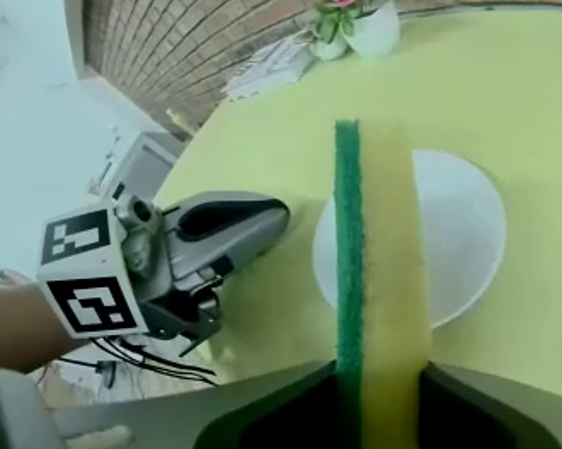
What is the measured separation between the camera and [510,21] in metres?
0.208

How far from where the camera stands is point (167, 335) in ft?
0.701

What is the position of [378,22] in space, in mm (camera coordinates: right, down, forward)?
(110, -285, 293)

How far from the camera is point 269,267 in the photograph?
10.64 inches

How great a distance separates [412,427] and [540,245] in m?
0.141

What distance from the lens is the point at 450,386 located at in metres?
0.055

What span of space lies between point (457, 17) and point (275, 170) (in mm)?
375

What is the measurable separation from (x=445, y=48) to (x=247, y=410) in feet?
1.338

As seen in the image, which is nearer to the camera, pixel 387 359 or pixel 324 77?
pixel 387 359

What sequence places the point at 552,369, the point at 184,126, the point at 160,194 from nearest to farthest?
1. the point at 552,369
2. the point at 160,194
3. the point at 184,126

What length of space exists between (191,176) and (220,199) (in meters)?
0.353

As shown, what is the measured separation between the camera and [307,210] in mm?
272

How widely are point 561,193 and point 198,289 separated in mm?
293

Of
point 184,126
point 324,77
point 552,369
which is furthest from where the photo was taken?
point 184,126

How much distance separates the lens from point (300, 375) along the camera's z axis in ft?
0.260

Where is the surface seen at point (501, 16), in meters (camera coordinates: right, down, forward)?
(0.279, -0.322, 0.222)

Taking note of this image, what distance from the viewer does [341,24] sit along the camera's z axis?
0.299 metres

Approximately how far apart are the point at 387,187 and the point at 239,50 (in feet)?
2.903

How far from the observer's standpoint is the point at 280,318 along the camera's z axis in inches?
9.12

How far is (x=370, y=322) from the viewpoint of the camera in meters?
0.084

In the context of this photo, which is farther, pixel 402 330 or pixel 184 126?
pixel 184 126

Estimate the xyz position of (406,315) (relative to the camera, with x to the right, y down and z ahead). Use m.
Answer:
(0.043, 0.033, 0.081)

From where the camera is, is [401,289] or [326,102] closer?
[401,289]
